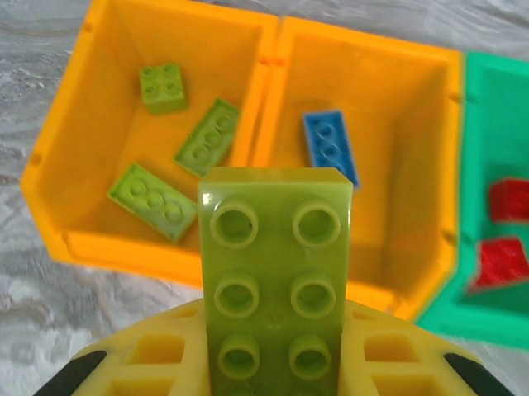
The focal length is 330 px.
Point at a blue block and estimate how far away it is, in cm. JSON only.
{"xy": [331, 148], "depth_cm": 24.5}
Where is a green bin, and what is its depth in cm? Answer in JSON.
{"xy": [488, 124], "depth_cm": 25.1}
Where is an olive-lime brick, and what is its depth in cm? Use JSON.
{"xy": [274, 248], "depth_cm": 6.1}
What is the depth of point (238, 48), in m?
0.226
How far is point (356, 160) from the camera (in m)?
0.266
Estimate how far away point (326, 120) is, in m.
0.251
